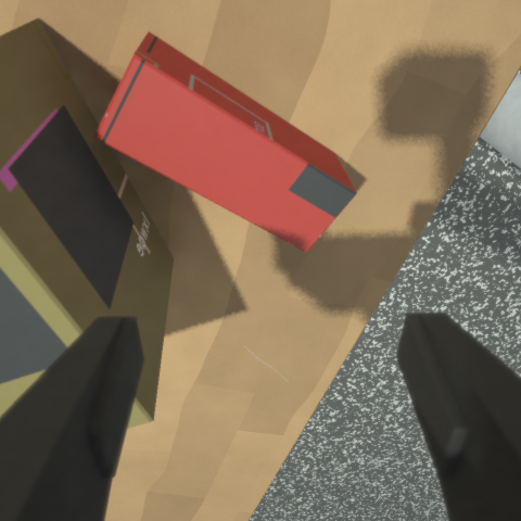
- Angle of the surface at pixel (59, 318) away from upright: 89 degrees
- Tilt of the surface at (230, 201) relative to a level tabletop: 0 degrees
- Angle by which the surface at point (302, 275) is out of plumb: 90 degrees
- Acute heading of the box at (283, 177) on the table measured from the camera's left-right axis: 34 degrees
